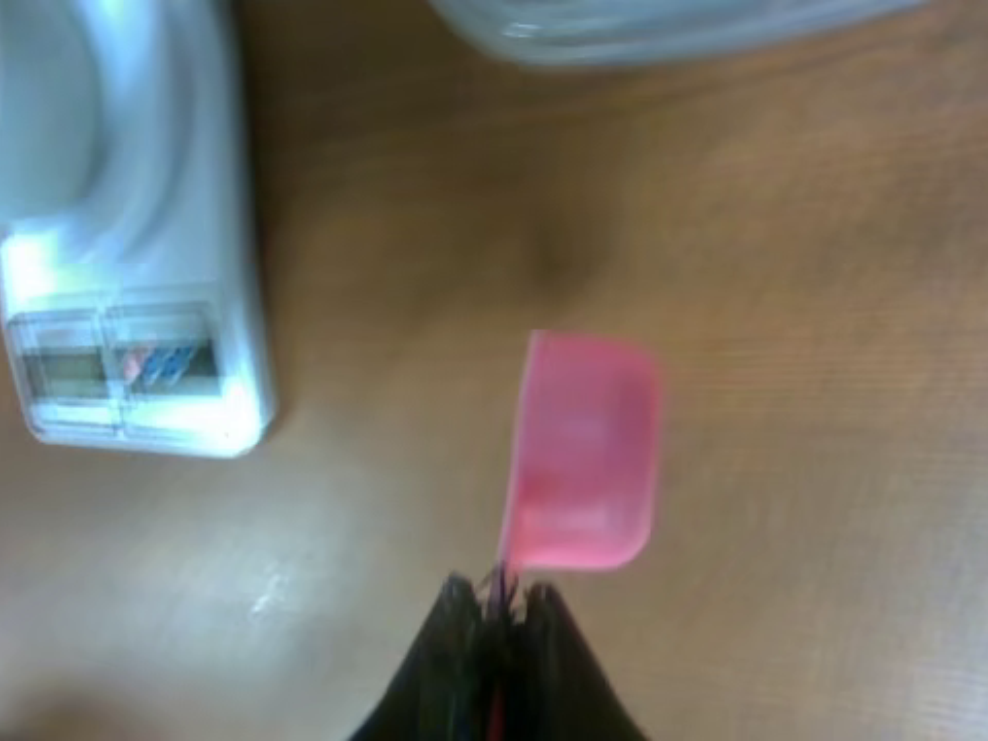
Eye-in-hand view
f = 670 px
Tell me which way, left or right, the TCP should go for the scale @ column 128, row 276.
left

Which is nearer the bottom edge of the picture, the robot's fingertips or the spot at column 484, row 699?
the spot at column 484, row 699

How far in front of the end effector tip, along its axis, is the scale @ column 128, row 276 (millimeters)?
about 196 millimeters

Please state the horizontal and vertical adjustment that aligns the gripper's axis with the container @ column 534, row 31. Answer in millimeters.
right: 4 millimeters, up: 78 millimeters

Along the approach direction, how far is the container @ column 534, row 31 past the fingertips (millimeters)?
about 85 millimeters

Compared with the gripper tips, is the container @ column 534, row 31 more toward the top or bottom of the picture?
top

